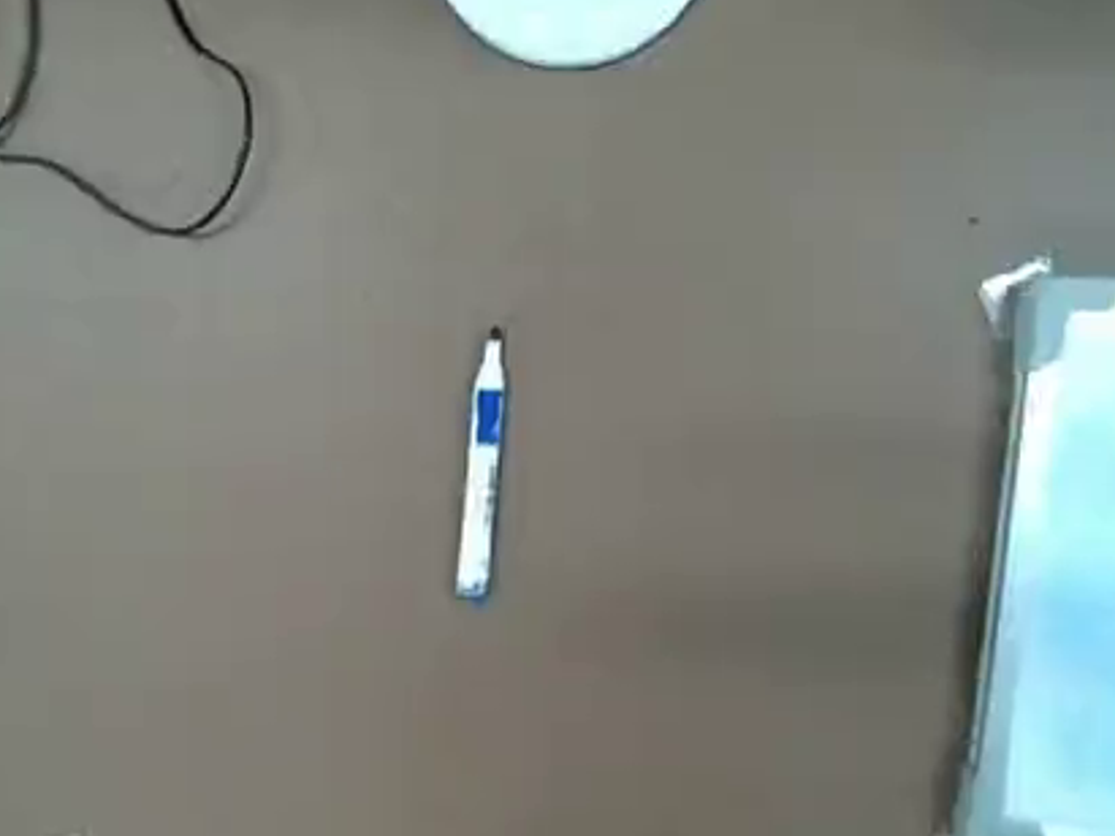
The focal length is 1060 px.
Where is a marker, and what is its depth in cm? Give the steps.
Location: (489, 384)
Endpoints: (472, 599), (494, 328)
Size in the image = sqrt((494 - 472)^2 + (599 - 328)^2) = 272 px
Physical size: about 13.8 cm
Depth = focal length * physical size / size in the image = 1060 * 13.8 / 272 = 53.8 cm
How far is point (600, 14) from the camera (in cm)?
49.3
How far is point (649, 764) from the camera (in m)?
0.56
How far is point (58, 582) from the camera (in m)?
0.56
